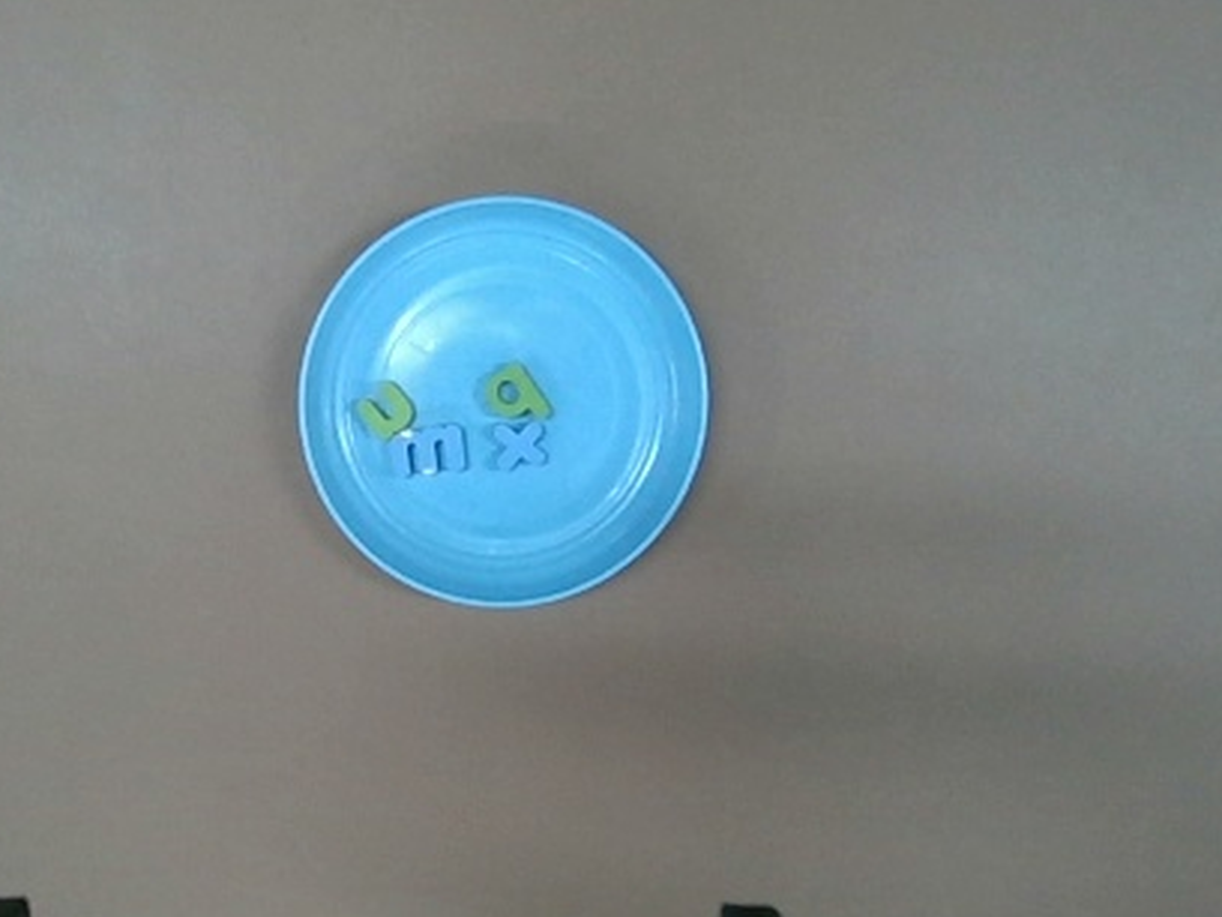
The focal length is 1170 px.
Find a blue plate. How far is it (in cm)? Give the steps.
Pixel: (498, 280)
Edges: (298, 401), (708, 401)
Apparent size = 708 − 298 = 410 px
Physical size ≈ 20.1 cm
Distance from the camera = focal length × physical size ÷ apparent size = 1170 × 20.1 ÷ 410 = 57.4 cm
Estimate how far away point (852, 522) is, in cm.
60.2
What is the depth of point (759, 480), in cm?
59.8
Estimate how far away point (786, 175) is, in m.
0.575
